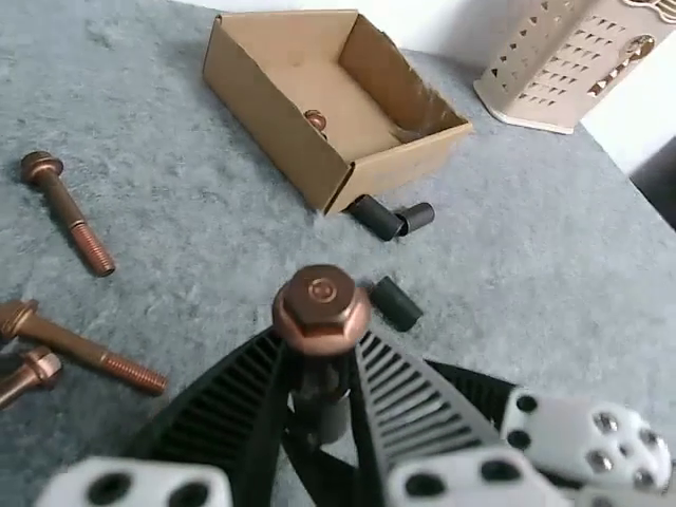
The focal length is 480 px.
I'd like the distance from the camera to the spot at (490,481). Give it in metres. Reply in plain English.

The spot at (490,481) has a depth from the camera of 0.073 metres.

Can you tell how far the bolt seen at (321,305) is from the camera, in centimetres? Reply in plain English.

Relative to the camera, the bolt seen at (321,305) sits at a depth of 10.8 centimetres.

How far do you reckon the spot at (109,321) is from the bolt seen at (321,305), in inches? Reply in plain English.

Going straight from the spot at (109,321) to the bolt seen at (321,305) covers 6.3 inches.

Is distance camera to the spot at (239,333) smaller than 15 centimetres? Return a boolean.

False

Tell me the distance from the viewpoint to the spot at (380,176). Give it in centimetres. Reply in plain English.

In camera coordinates, the spot at (380,176) has a depth of 33.7 centimetres.

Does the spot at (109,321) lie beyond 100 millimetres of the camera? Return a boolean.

True

